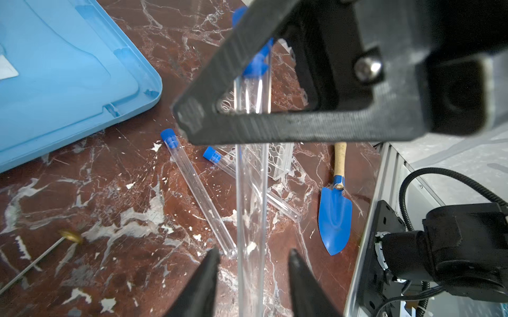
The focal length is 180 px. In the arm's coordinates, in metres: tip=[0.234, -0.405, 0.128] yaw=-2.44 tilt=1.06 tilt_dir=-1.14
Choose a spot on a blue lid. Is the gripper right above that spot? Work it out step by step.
Blue lid: pixel (210, 154)
Spot straight below the gripper: (251, 260)
Error right in the picture ≈ -0.008 m
Error up in the picture ≈ 0.118 m
Picture right, in the arm's axes = (cos(yaw), sin(yaw)) = (cos(-2.44), sin(-2.44)) = (-0.764, -0.645)
Picture up, in the arm's axes = (-sin(yaw), cos(yaw)) = (0.645, -0.764)
Move = error right × picture right + error up × picture up = -0.008 × (-0.764, -0.645) + 0.118 × (0.645, -0.764) = (0.082, -0.085) m
Goal = tip + move = (0.234, -0.405) + (0.082, -0.085) = (0.316, -0.490) m
Distance to move = √(0.082² + (-0.085)²) = 0.118 m
Lined up (within 0.02 m)? 0.118 ≥ 0.02, so no
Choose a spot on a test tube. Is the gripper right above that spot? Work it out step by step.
Test tube: pixel (168, 135)
Spot straight below the gripper: (251, 260)
Error right in the picture ≈ -0.061 m
Error up in the picture ≈ 0.132 m
Picture right, in the arm's axes = (cos(yaw), sin(yaw)) = (cos(-2.44), sin(-2.44)) = (-0.764, -0.645)
Picture up, in the arm's axes = (-sin(yaw), cos(yaw)) = (0.645, -0.764)
Move = error right × picture right + error up × picture up = -0.061 × (-0.764, -0.645) + 0.132 × (0.645, -0.764) = (0.132, -0.062) m
Goal = tip + move = (0.234, -0.405) + (0.132, -0.062) = (0.366, -0.467) m
Distance to move = √(0.132² + (-0.062)²) = 0.146 m
Lined up (within 0.02 m)? 0.146 ≥ 0.02, so no
